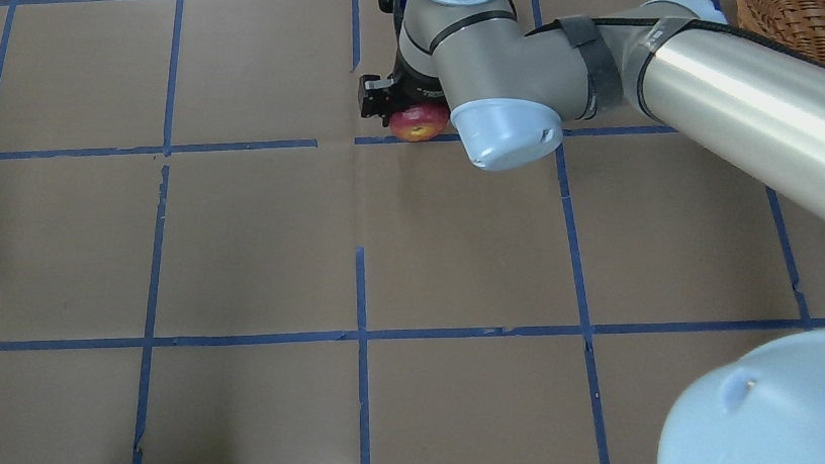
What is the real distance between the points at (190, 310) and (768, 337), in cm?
63.7
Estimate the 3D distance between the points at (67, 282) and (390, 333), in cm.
38.3
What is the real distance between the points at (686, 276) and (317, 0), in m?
0.578
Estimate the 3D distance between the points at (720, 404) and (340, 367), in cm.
58.9
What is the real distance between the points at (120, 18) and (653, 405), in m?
0.819
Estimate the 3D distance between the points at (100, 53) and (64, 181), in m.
0.188
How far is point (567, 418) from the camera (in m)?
0.740
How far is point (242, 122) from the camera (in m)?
0.903
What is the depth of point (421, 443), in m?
0.738
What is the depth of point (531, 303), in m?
0.792
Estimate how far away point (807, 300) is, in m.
0.774
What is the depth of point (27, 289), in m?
0.829
